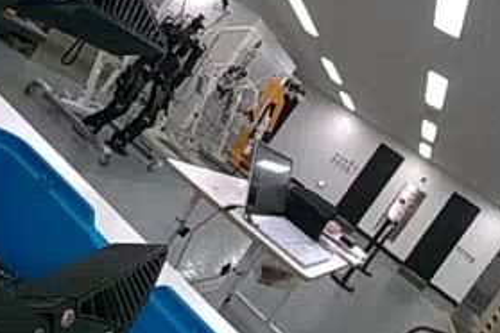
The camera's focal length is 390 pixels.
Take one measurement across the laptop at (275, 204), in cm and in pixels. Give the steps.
Real size ≈ 36.1 cm
Edges: (254, 153), (300, 264)
Size in the image = √((300 − 254)² + (264 − 153)²) = 120 px
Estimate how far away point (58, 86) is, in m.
3.73
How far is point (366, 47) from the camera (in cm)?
537.4
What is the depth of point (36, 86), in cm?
321.0
